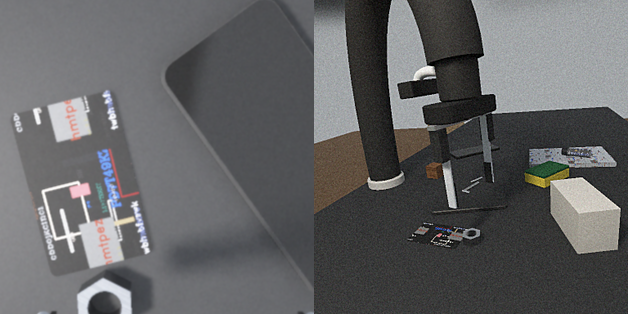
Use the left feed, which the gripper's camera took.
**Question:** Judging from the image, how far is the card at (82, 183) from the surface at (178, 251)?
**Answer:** 0.061 meters

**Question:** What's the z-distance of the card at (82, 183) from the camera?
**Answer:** 0.213 meters

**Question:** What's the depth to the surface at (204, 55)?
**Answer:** 0.203 meters

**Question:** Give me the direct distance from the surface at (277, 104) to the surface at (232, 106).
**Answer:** 0.022 meters

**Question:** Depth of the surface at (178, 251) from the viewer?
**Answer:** 0.217 meters

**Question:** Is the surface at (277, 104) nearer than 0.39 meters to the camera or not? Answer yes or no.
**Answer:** yes

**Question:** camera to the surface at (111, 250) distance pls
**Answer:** 0.215 meters

